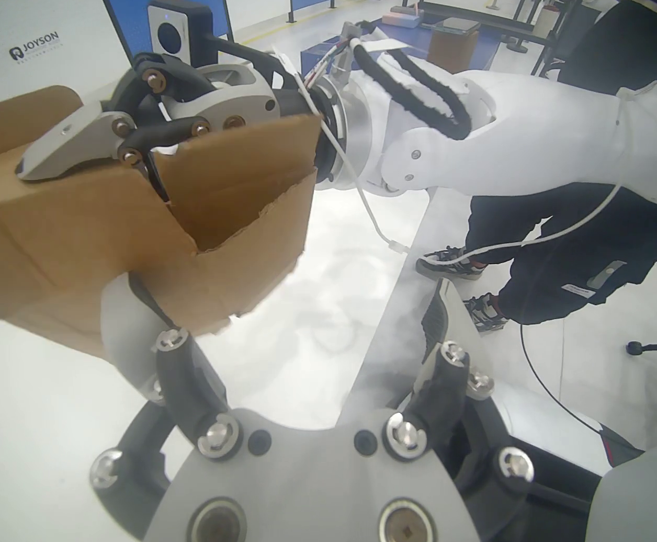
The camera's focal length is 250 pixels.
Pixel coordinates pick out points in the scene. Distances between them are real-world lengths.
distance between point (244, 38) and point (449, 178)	4.4 m
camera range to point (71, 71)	1.9 m
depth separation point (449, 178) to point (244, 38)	2.9 m
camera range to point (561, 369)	1.0 m
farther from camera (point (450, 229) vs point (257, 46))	point (257, 46)
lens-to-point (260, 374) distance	0.3 m
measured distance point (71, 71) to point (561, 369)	4.0 m
